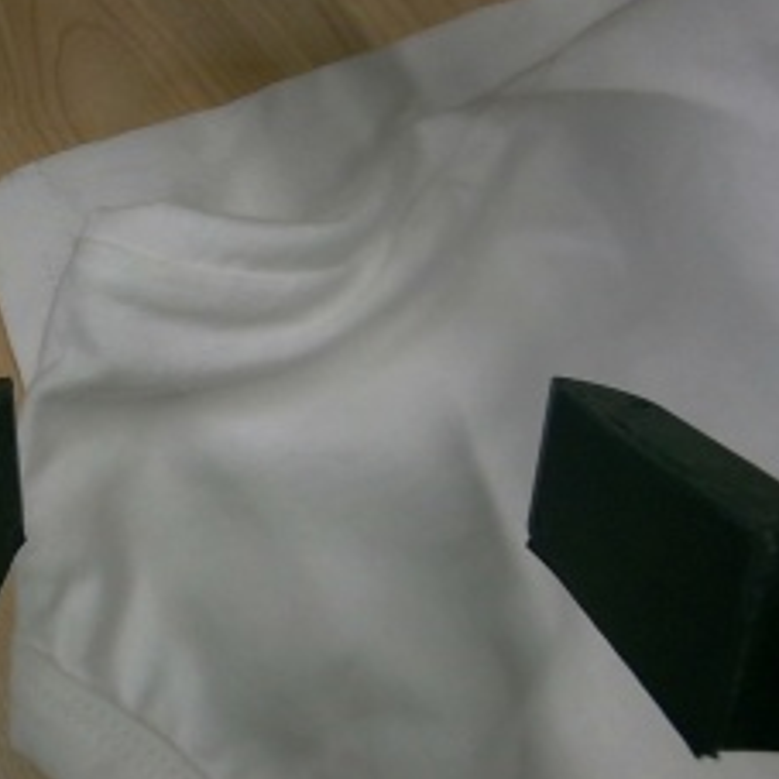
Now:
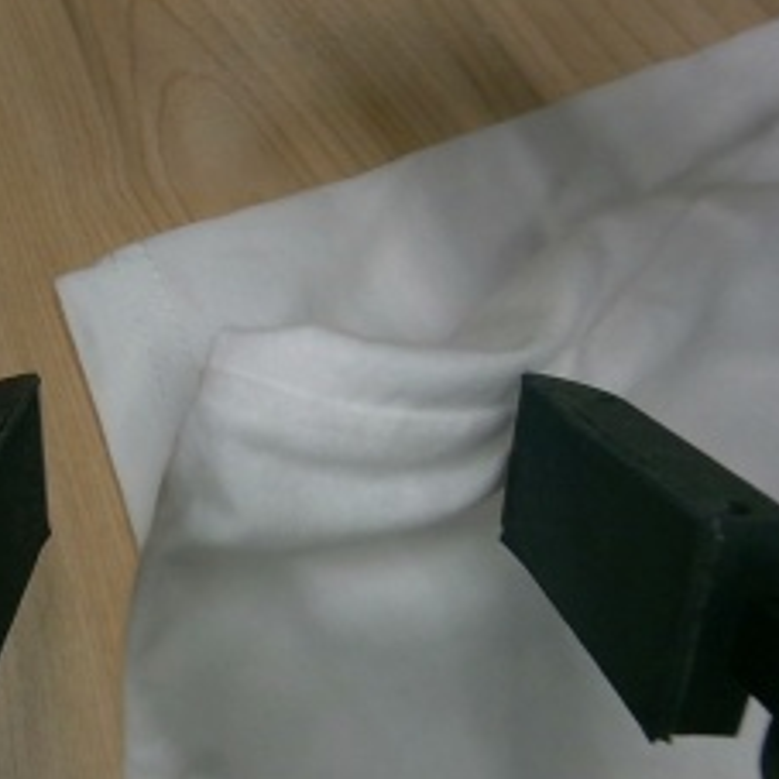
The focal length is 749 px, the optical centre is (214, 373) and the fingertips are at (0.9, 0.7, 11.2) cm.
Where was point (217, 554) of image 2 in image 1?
[87, 390]
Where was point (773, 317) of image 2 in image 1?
[552, 197]
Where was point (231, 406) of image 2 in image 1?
[96, 265]
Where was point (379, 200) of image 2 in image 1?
[242, 123]
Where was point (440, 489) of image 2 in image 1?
[276, 341]
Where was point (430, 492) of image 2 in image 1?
[267, 343]
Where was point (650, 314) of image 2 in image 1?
[449, 195]
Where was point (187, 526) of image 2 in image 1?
[62, 370]
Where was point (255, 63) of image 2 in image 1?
[142, 13]
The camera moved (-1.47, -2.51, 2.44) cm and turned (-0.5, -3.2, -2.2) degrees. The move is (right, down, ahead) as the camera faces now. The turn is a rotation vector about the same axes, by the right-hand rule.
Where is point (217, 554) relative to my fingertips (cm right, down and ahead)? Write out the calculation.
Same point in image 1: (87, 390)
Lens distortion: small
With the camera's turn undone = (87, 390) rotated by (0.5, 3.2, 2.2) degrees = (129, 379)
Disparity in y = 379 - 554 = -175 px
Pixels from centre = 379 - 373 = 6 px
Depth = (focal length · move down - pixels from centre · move ahead) / disparity = (749 · (-2.51) - 6 · 2.44) / (-175) = (-1879.99 - 14.64) / (-175) = -1894.63 / (-175) = 10.8 cm
Right of the camera = (x - centre x) · depth / focal length = (217 - 214) · 10.8 / 749 = 0.0 cm
Down from the camera = (y - centre y) · depth / focal length = (554 - 373) · 10.8 / 749 = 2.6 cm
Offset = (right, down, depth) - fingertips = (0.0, 2.6, 10.8) - (0.9, 0.7, 11.2) = (-0.9, 1.9, -0.4) cm
If I closed now, would that point be between the fingertips? maybe
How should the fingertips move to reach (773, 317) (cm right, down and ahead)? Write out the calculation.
Same point in image 1: (552, 197)
Lens distortion: small
With the camera's turn undone = (552, 197) rotated by (0.5, 3.2, 2.2) degrees = (611, 199)
Disparity in x = 611 - 773 = -162 px
Pixels from centre = 611 - 214 = 397 px
Depth = (focal length · move right - pixels from centre · move ahead) / disparity = (749 · (-1.47) - 397 · 2.44) / (-162) = (-1101.03 - 968.68) / (-162) = -2069.71 / (-162) = 12.8 cm
Right of the camera ≈ 9.7 cm
Down from the camera ≈ -1.0 cm
Offset = (right, down, depth) - fingertips = (9.7, -1.0, 12.8) - (0.9, 0.7, 11.2) = (8.8, -1.7, 1.6) cm
If I closed now, would that point be between the fingertips? no
